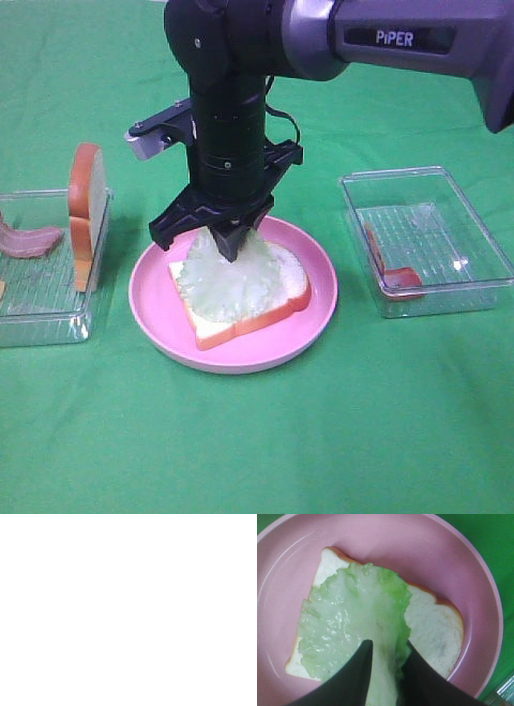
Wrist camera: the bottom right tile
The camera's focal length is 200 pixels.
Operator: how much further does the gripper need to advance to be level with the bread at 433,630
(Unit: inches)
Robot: I'd say 1.3 in.
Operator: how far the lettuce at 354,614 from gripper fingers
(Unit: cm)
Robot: About 3.1 cm.
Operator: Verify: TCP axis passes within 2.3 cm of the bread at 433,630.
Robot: no
